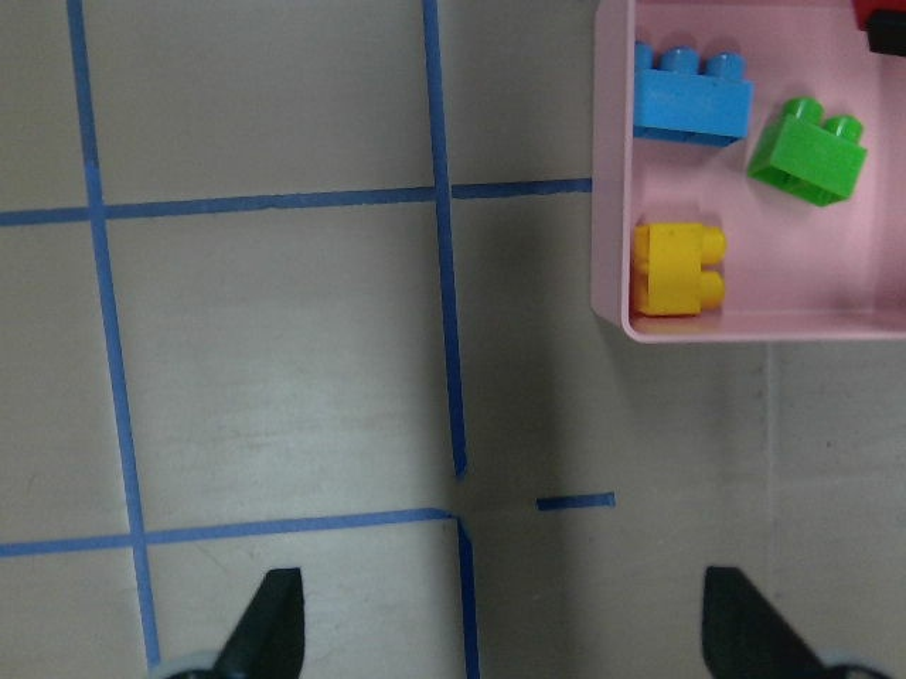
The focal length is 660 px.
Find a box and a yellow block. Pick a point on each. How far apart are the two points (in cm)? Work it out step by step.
Box: at (813, 272), depth: about 49.1 cm
Yellow block: at (671, 283), depth: about 44.9 cm
Difference in the image plane: about 12.1 cm
Depth difference = 49.1 - 44.9 = 4.2 cm
Distance = sqrt(difference in the image plane^2 + depth difference^2) = sqrt(12.1^2 + 4.2^2) = 12.8 cm
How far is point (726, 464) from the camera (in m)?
0.503
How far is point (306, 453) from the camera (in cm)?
48.1
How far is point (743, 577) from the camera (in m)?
0.137
